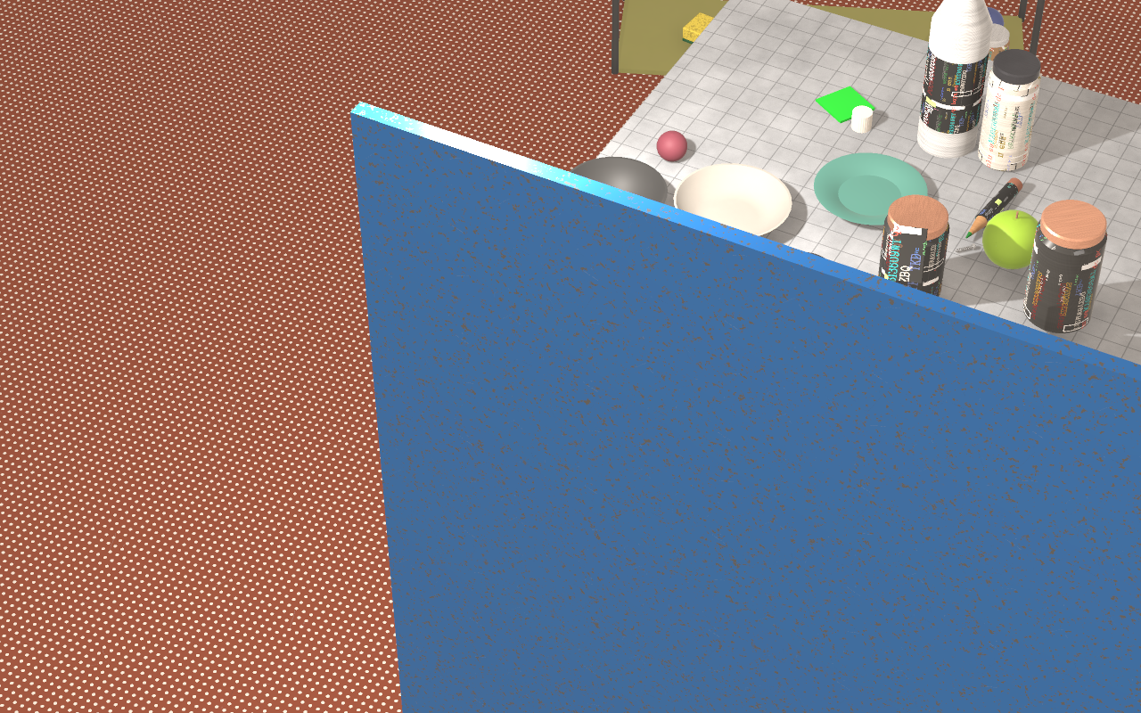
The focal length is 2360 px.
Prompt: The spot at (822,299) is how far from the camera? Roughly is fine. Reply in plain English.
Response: Looks like 2.3 meters.

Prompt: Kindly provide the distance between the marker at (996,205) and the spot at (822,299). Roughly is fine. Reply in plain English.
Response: About 0.8 meters, straight-line.

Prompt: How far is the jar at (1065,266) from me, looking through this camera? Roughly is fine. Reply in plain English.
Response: Somewhere near 2.7 meters.

